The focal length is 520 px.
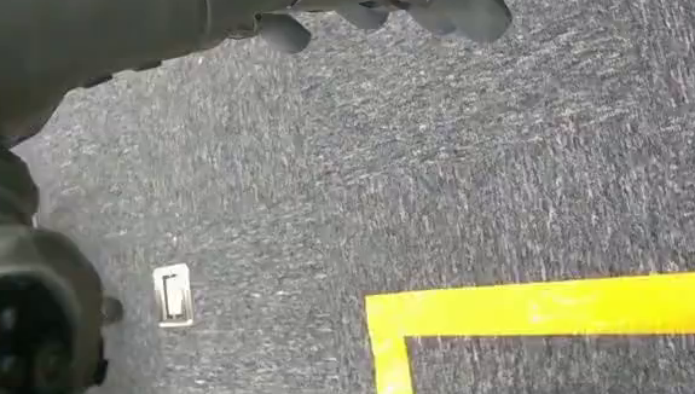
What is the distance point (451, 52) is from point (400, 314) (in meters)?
0.365

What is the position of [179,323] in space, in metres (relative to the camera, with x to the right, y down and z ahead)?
(-0.334, 0.251, 1.063)

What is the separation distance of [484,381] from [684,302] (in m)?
0.254

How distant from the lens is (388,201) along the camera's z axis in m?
0.737

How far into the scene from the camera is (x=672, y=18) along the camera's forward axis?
0.508m

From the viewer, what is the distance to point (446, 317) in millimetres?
682

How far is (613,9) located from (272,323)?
2.262ft

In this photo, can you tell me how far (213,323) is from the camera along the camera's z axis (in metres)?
0.997

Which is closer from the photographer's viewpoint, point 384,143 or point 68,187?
point 384,143

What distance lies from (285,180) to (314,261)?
0.470ft

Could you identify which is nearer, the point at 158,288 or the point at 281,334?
the point at 281,334

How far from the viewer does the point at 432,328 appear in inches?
27.36

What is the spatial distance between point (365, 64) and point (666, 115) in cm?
40.7

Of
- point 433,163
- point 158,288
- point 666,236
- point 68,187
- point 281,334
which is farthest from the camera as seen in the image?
point 68,187

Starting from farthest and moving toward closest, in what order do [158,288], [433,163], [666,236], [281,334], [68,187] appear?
[68,187] → [158,288] → [281,334] → [433,163] → [666,236]

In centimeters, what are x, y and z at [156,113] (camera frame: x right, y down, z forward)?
(-39.8, -17.7, 109.9)

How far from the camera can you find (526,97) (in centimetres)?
60.6

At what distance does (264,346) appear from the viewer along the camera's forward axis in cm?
91.1

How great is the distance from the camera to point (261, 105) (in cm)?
90.0

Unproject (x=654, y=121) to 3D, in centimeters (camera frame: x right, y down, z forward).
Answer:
(32.2, -7.9, 52.0)

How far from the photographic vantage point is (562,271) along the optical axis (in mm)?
582

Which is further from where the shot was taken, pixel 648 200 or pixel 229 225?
pixel 229 225

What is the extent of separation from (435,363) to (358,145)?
1.063 ft
